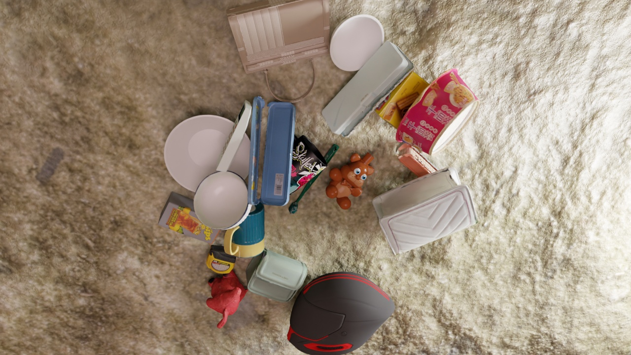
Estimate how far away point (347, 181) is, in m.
0.952
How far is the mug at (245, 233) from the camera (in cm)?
97.5
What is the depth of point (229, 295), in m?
1.011
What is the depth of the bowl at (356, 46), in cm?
85.1
